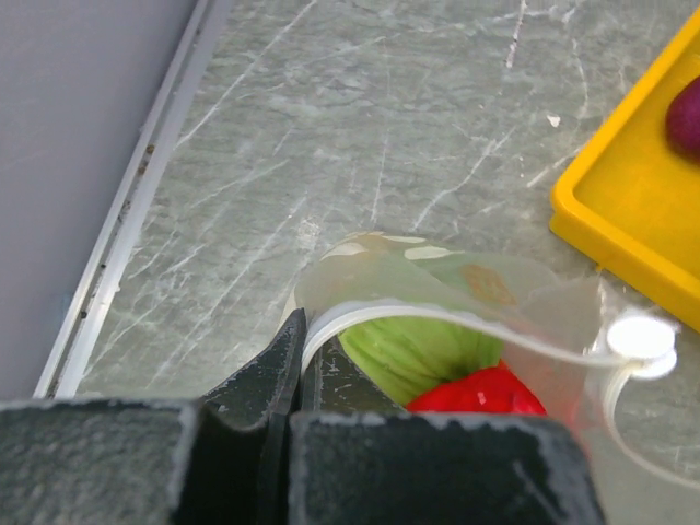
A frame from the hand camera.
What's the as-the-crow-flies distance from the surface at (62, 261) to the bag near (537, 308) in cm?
39.5cm

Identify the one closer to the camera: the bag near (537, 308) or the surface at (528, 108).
the bag near (537, 308)

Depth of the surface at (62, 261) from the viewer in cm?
39.9cm

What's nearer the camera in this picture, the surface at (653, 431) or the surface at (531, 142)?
the surface at (653, 431)

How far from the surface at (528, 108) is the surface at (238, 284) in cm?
29.2cm

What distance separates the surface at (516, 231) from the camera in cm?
38.3cm

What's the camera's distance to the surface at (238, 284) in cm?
37.9cm

